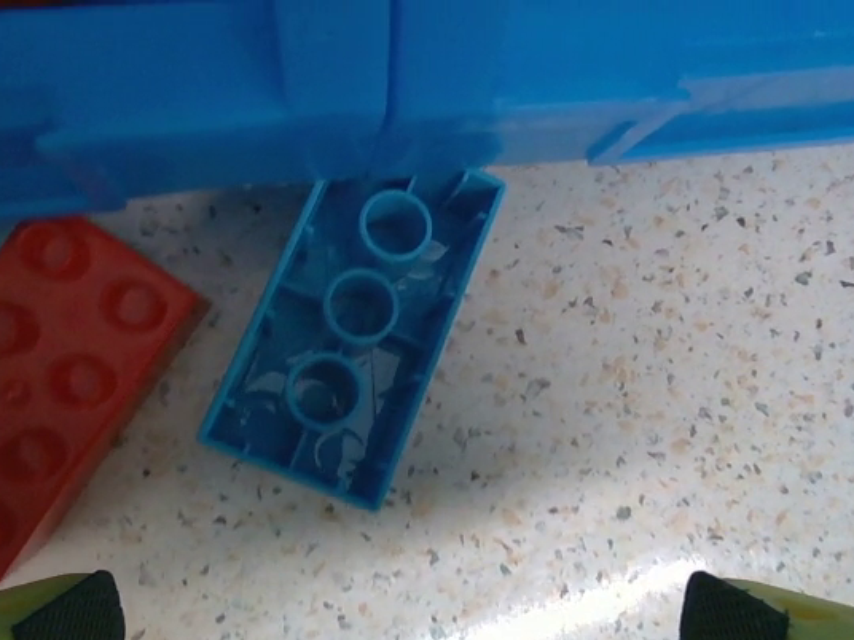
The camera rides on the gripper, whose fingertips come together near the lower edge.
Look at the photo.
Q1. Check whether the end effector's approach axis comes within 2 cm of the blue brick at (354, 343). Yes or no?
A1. no

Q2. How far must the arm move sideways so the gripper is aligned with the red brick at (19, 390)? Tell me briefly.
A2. 6.7 cm left or so.

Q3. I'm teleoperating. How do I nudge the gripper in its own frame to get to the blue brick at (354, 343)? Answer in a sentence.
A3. You'd move 0.8 cm left, 3.1 cm up and 2.9 cm forward.

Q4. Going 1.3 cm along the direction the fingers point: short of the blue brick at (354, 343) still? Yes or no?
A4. yes

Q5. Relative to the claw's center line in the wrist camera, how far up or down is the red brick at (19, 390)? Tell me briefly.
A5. 2.3 cm up in the tool frame.

